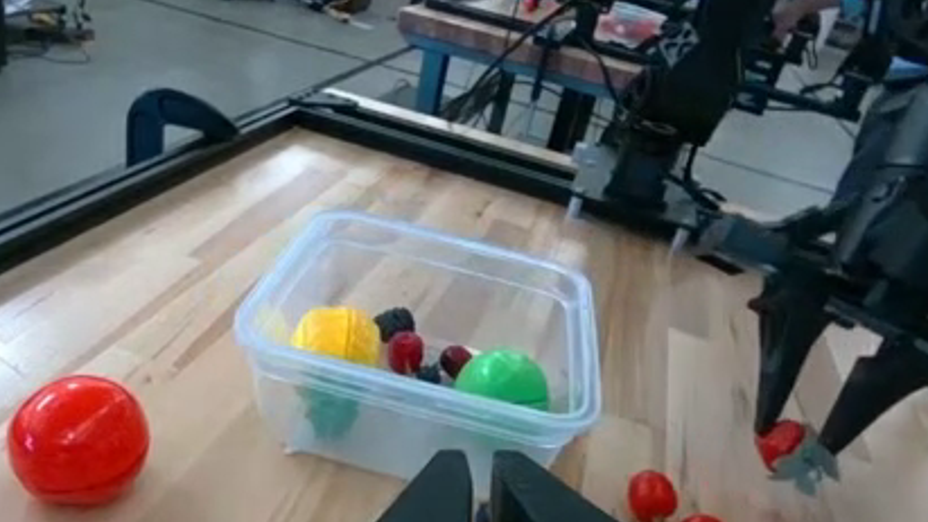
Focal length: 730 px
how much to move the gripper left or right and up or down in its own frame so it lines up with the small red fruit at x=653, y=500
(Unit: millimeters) right 103 mm; down 134 mm
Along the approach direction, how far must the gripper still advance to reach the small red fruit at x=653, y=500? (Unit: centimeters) 22.3 cm
